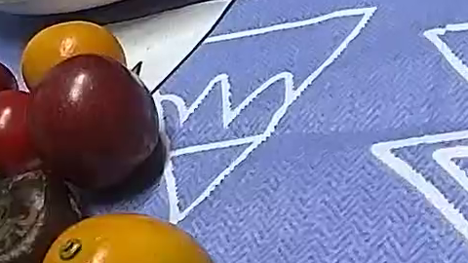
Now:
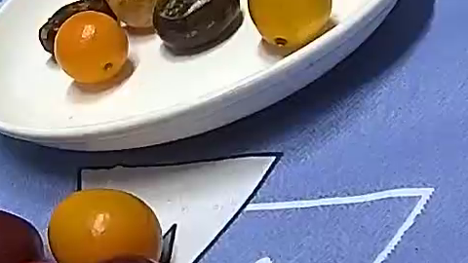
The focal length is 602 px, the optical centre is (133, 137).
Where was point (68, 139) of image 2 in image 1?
out of view
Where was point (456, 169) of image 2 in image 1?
out of view
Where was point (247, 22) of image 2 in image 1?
out of view
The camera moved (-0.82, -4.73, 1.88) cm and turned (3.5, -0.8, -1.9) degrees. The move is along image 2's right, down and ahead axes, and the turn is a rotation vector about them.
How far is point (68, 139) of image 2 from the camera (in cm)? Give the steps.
In image 1: out of view, so can't triangulate
Depth ≈ 23.2 cm
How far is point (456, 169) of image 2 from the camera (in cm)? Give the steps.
In image 1: out of view, so can't triangulate
Depth ≈ 17.7 cm
